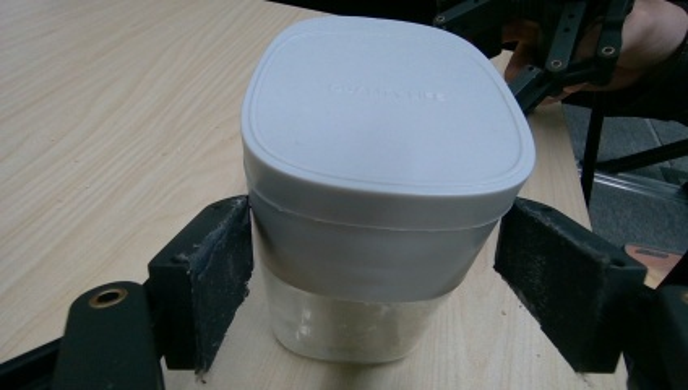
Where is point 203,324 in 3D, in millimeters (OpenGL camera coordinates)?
(-27, -25, -67)

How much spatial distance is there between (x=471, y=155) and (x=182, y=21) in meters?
0.39

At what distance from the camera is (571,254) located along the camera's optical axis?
0.236 feet

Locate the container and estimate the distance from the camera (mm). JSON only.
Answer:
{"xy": [382, 163], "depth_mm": 83}

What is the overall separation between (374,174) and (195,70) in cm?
28.8

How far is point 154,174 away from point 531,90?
0.733 feet

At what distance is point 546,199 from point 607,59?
98mm

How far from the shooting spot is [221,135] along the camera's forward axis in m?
0.25

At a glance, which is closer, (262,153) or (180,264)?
(180,264)

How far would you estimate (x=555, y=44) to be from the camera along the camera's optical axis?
179mm

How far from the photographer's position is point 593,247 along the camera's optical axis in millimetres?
69

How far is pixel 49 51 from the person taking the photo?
1.030 feet

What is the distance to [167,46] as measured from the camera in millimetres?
336

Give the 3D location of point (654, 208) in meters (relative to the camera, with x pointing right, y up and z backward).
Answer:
(1.014, -0.047, -1.132)

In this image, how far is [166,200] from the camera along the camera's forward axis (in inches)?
8.19

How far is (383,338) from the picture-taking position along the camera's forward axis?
0.14m

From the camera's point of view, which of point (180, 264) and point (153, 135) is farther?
point (153, 135)

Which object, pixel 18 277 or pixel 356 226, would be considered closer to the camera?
pixel 356 226
